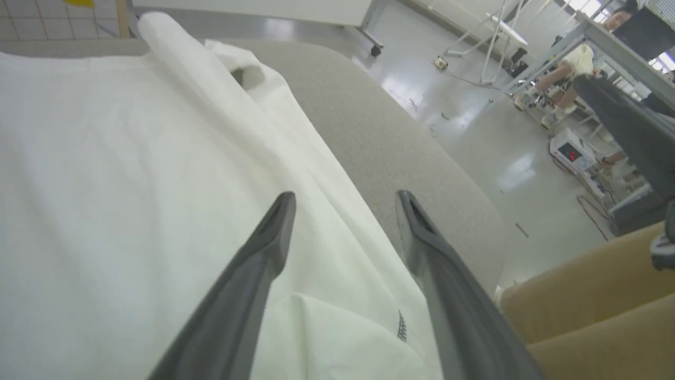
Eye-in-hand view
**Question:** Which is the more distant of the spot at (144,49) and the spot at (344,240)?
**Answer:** The spot at (144,49)

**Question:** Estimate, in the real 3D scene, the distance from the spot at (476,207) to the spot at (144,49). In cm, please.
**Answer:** Approximately 45.0 cm

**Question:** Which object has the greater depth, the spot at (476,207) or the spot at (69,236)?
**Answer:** The spot at (476,207)

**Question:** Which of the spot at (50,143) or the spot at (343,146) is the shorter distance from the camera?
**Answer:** The spot at (50,143)

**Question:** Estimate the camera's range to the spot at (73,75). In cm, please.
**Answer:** Approximately 20.6 cm

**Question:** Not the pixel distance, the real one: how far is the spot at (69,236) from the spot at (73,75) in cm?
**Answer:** Approximately 15.5 cm

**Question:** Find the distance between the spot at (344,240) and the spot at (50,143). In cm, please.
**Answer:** Approximately 22.1 cm

